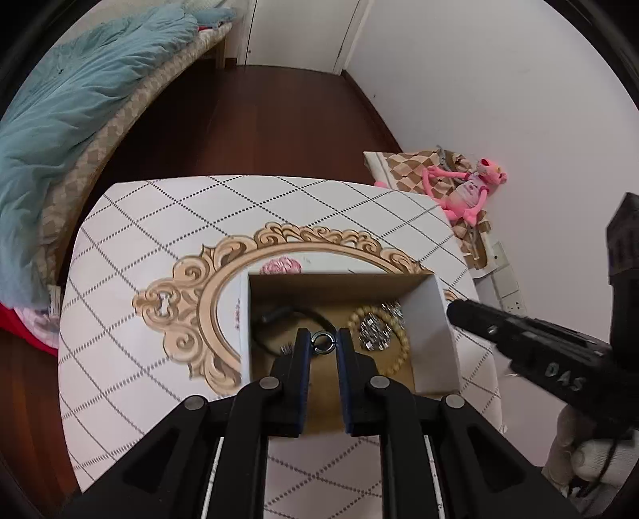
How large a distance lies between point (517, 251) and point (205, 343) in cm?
81.5

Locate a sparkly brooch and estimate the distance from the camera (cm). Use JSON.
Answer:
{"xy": [374, 331], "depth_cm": 24.9}

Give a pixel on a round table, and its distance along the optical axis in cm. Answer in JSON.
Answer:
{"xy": [139, 248], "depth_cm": 22.4}

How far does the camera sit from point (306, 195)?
0.317m

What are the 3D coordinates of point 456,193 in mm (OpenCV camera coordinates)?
(444, -256, 687)

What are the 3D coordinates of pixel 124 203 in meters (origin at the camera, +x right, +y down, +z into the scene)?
(-0.262, -0.090, 0.240)

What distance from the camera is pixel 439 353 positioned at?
0.205 meters

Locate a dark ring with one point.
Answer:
(322,343)

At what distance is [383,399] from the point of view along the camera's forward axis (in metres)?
0.067

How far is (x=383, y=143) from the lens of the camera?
4.177ft

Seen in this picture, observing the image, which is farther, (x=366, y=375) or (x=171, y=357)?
(x=171, y=357)

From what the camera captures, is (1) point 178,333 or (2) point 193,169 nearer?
(1) point 178,333

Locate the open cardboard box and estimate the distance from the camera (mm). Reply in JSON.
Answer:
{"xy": [433, 331], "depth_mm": 217}

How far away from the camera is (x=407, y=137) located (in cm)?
106.5

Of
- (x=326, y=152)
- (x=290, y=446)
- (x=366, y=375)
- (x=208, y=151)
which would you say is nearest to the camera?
(x=366, y=375)

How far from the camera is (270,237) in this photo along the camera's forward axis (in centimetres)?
27.5

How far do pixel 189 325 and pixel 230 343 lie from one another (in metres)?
0.045

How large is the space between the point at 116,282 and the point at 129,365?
9.3 cm

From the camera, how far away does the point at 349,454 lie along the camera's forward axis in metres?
0.190

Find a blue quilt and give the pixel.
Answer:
[80, 104]

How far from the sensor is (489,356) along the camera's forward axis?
0.919 ft

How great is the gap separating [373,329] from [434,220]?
0.228 metres
